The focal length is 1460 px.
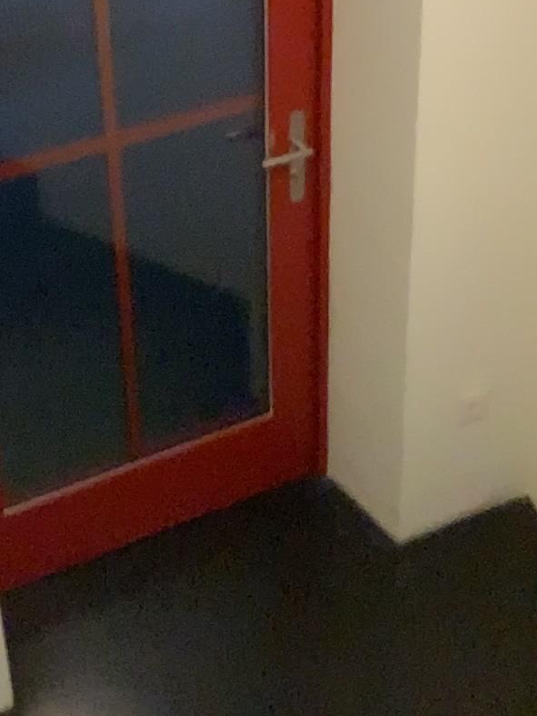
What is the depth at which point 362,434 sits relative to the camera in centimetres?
369

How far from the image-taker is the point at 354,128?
3.24m

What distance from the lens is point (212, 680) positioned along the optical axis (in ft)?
10.9

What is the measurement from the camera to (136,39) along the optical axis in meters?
4.00

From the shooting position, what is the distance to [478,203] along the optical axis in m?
3.25

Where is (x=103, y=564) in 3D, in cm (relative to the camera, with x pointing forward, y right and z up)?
(361, -41, -51)

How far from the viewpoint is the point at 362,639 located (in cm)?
344

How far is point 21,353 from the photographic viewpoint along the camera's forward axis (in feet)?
14.4

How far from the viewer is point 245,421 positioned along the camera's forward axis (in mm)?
3753

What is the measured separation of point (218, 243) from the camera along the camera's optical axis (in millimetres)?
4391
